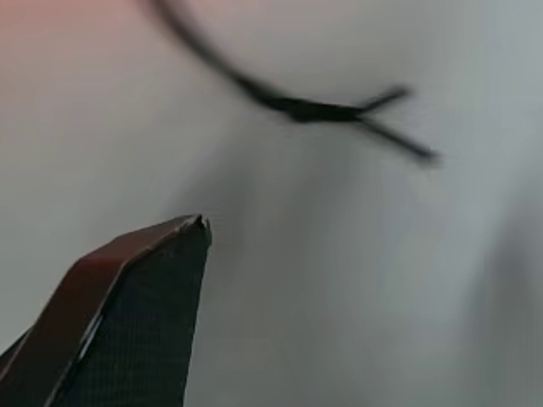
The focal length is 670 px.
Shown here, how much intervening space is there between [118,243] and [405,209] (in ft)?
0.31

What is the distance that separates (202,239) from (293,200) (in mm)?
67

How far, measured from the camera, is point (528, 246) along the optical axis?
0.534ft

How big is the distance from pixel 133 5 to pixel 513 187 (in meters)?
0.12

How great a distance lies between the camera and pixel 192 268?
3.85 inches

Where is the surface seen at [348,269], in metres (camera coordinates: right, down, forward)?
(0.019, 0.016, 0.159)

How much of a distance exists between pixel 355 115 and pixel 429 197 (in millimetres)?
31

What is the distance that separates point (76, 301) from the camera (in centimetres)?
7.3

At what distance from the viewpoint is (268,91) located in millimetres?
183

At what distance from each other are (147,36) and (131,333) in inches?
5.05

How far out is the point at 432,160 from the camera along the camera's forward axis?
17.5 centimetres

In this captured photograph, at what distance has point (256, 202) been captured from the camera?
0.17 meters

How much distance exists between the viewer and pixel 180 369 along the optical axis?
0.09 metres

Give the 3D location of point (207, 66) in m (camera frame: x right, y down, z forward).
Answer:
(-0.017, -0.038, 0.184)

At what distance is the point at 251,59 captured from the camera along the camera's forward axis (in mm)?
187

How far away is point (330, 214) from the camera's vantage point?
166 millimetres

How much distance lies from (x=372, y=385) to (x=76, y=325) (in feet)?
0.29

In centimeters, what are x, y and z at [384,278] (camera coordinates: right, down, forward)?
(2.7, 1.8, 15.9)
